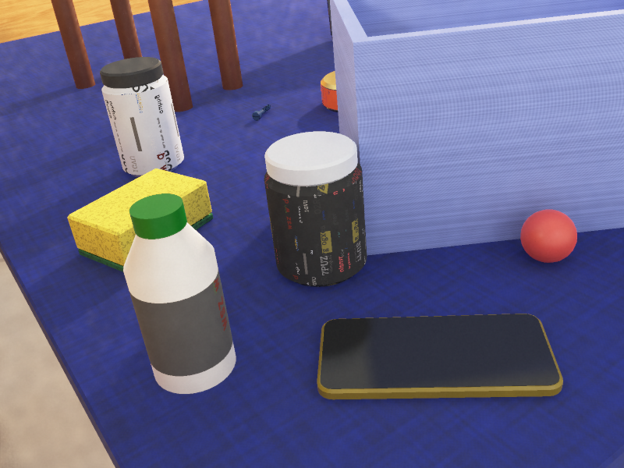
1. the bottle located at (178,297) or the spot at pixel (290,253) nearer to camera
bottle located at (178,297)
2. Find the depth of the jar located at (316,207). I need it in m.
0.435
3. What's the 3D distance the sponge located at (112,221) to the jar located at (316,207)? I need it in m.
0.184
